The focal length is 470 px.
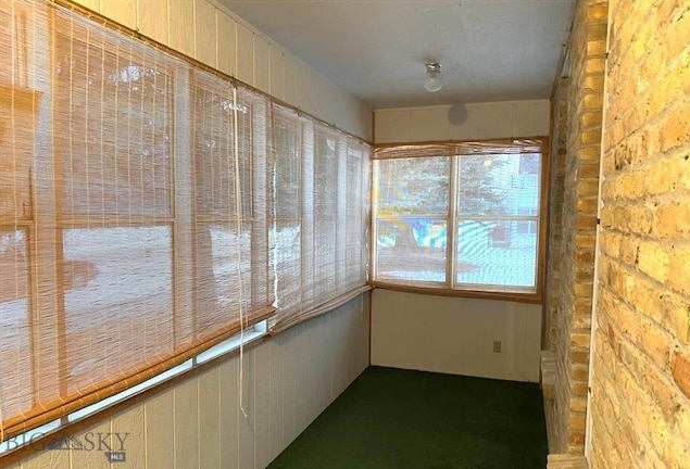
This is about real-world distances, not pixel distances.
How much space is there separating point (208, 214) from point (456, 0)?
59.1 inches

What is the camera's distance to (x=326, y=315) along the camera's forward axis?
3.53m

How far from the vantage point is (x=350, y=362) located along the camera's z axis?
13.5ft

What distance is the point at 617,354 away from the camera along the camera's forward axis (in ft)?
4.26

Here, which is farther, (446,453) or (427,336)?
(427,336)

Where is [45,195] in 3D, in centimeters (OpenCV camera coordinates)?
(-88, -11, 139)

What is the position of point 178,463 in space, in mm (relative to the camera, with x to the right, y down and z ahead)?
(-720, 990, 2048)

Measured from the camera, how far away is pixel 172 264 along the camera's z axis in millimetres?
1909

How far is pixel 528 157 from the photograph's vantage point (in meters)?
4.04

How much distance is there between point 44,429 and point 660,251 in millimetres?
1747

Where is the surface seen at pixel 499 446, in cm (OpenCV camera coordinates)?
(100, 138, 307)

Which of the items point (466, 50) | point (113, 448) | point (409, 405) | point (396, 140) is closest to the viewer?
point (113, 448)

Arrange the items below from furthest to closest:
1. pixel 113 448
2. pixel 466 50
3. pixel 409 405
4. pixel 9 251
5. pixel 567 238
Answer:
pixel 409 405 > pixel 466 50 > pixel 567 238 > pixel 113 448 > pixel 9 251

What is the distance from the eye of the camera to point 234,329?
232cm

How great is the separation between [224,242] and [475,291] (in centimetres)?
270

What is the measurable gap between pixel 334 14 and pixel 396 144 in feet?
7.17

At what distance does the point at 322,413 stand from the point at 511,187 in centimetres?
243

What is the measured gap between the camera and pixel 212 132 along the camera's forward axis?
212cm

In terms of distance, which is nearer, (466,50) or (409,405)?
(466,50)

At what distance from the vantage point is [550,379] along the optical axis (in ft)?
8.69

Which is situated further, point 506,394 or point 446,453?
point 506,394

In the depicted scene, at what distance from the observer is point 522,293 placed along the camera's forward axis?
412 cm

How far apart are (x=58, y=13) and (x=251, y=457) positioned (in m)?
2.28
